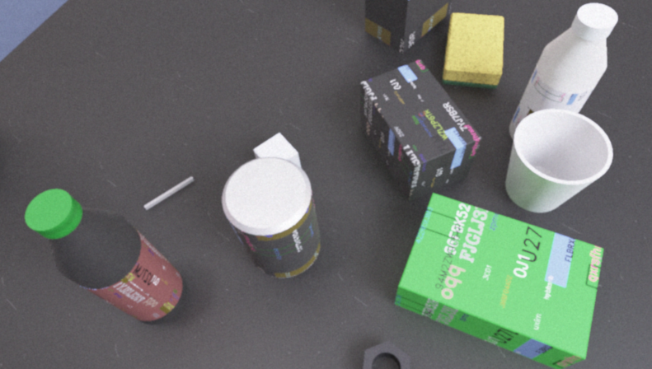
The camera's distance to the bottle seen at (108,257) comes out to 322mm.
The camera is separated from the can seen at (274,215) by 362mm.
Out of the cup seen at (555,156) and the spot at (260,231), closest to the camera is the spot at (260,231).
